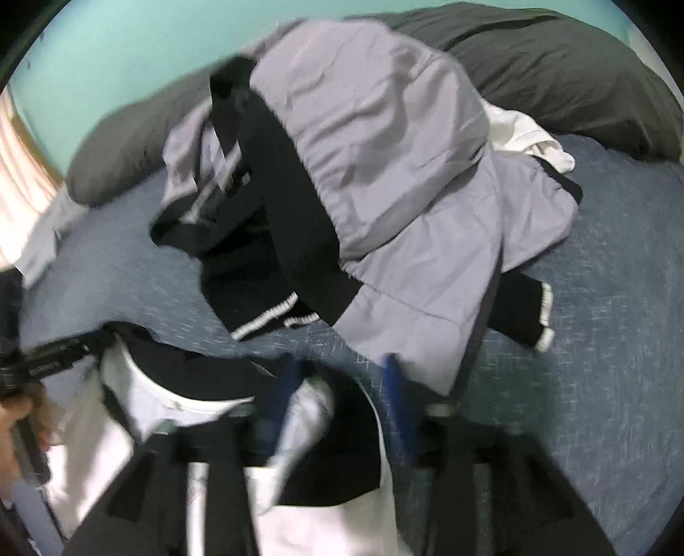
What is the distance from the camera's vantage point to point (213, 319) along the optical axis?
0.214 m

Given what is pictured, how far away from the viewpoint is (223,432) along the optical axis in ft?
0.234

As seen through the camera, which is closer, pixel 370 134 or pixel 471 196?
pixel 370 134

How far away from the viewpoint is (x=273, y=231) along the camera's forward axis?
163mm

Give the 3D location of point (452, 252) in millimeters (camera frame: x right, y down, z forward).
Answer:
(73, -27, 160)

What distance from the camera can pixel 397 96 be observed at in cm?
16.1

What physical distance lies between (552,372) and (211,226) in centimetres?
29.8

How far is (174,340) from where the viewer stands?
21.0 centimetres

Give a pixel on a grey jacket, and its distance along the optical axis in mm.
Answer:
(385, 171), 168 mm

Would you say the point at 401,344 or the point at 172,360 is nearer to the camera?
the point at 401,344

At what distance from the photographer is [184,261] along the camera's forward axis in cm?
27.4

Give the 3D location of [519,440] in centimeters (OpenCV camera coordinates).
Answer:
(6.1, 5.0, 6.4)

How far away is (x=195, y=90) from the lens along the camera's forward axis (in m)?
0.361

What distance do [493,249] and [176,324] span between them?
0.279 meters

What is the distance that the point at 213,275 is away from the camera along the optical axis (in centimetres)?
21.1

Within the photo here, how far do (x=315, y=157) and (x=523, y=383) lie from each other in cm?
20.1

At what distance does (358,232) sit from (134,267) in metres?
0.354

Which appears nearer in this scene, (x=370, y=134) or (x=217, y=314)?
(x=370, y=134)
